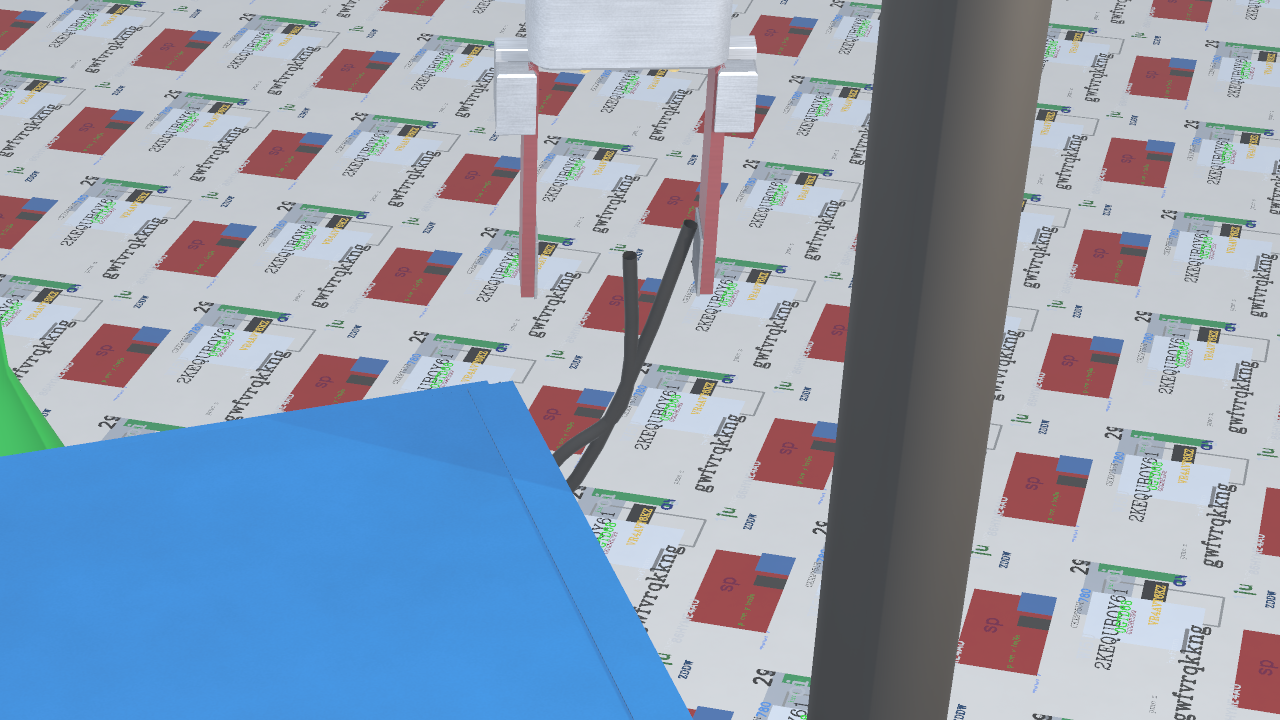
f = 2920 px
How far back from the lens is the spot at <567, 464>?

3.27 m

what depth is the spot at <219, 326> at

3.54 m

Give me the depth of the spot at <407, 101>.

4.09 m

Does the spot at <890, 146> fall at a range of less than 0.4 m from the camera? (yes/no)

No

